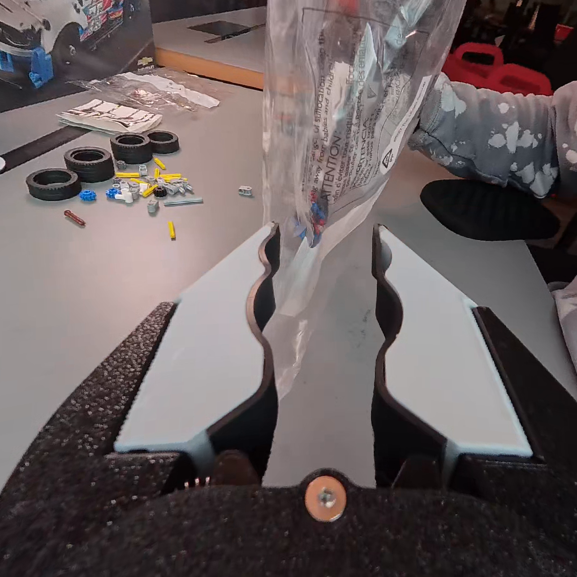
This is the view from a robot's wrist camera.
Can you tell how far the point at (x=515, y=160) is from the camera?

Roughly 44.2 centimetres from the viewpoint.

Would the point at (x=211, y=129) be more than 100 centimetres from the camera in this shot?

No.

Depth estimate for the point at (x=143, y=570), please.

Somewhere near 4.9 centimetres.

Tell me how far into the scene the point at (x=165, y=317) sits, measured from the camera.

It's roughly 9.5 centimetres from the lens.

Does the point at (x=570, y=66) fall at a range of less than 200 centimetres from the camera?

Yes.

